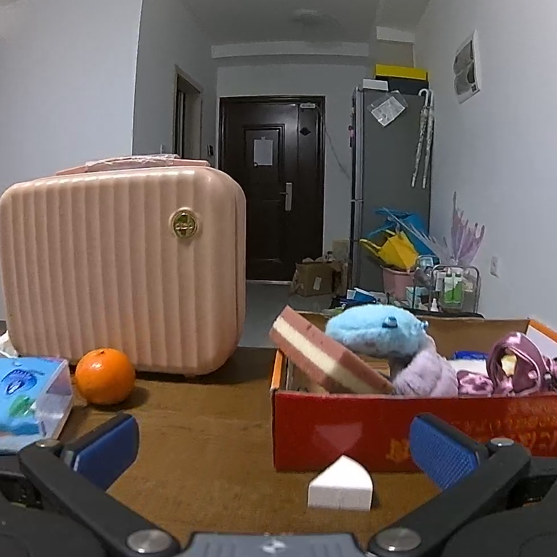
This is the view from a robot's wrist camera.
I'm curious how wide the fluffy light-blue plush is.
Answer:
about 4.3 cm
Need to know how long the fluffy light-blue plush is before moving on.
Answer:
about 8.9 cm
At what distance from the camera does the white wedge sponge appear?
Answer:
about 27.3 cm
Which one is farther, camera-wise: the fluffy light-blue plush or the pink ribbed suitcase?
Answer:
the pink ribbed suitcase
